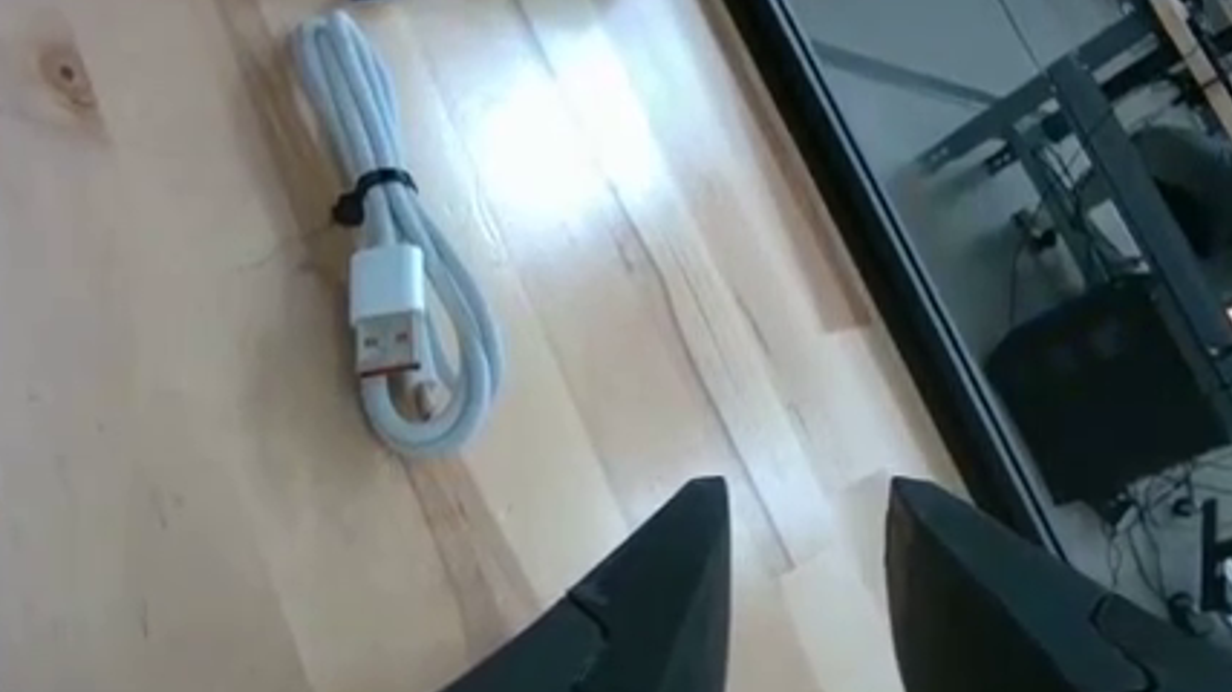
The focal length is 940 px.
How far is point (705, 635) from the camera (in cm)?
7.7
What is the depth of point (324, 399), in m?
0.191
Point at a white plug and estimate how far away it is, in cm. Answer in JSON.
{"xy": [385, 269], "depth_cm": 19.1}
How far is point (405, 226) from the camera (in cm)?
20.2
